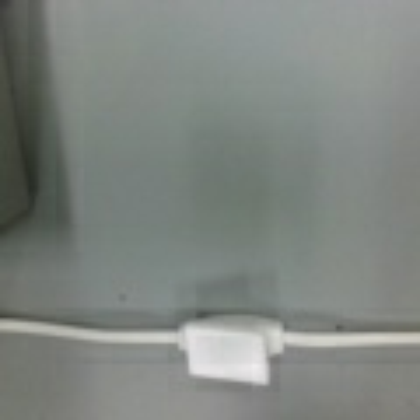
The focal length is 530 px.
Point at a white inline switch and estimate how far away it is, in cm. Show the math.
Pixel: (236, 348)
Endpoints: (187, 350), (281, 350)
Apparent size = 281 - 187 = 94 px
Actual size ~ 5.1 cm
Depth = focal length * actual size / apparent size = 530 * 5.1 / 94 = 28.8 cm
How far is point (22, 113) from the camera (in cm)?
27.4
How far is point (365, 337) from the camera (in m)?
0.296
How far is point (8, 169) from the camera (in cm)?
25.8
